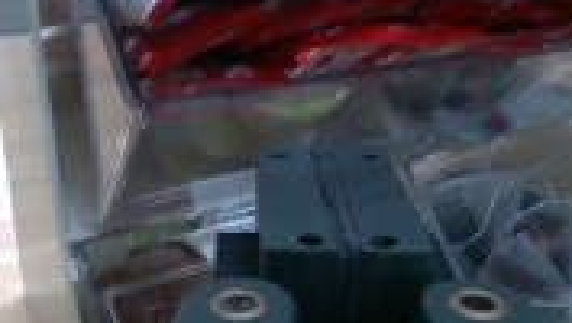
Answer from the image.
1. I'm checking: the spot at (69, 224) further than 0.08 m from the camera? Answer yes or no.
Yes
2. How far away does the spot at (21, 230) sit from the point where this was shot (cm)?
30.6 cm
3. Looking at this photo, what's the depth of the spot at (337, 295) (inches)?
3.4 in
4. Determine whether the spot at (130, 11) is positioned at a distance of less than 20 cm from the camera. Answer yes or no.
Yes
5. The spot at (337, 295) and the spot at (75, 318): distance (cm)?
15.1 cm
